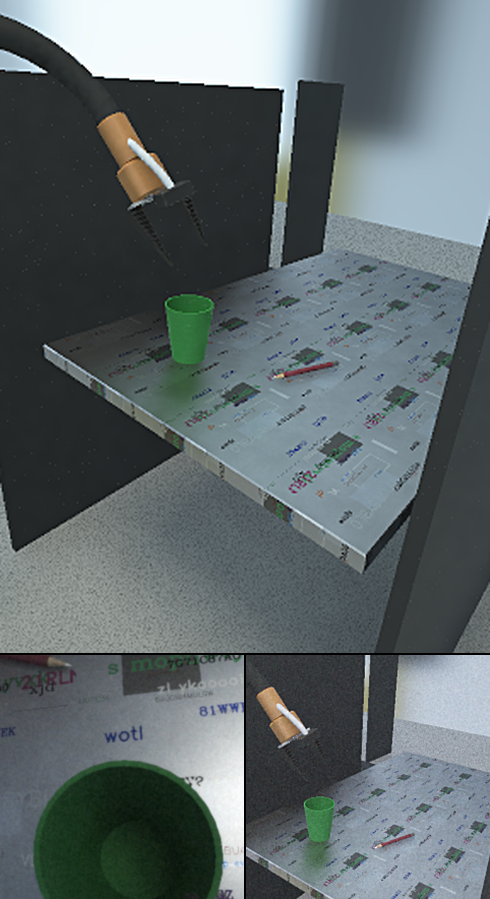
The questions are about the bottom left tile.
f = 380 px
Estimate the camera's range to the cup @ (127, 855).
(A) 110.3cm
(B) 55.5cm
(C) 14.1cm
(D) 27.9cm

D

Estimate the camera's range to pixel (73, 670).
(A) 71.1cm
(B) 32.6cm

B

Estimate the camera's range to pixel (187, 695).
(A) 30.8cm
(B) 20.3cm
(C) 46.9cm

A

